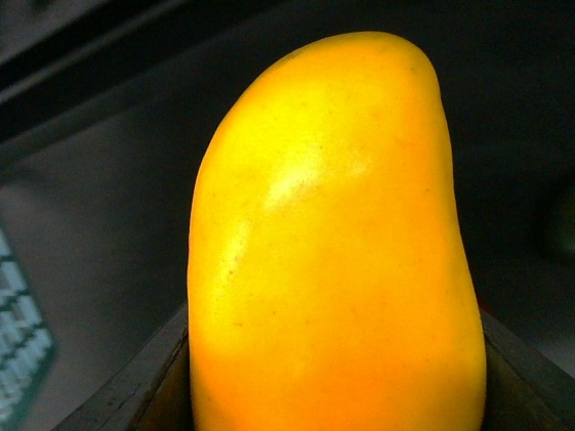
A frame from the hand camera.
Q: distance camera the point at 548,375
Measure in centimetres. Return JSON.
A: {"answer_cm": 6.9}
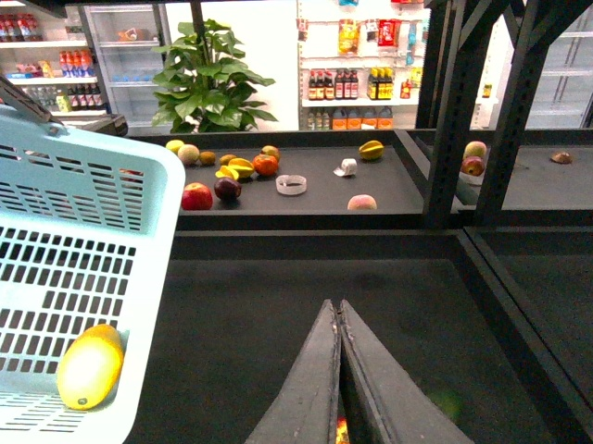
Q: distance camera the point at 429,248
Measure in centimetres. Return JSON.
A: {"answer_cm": 85.2}
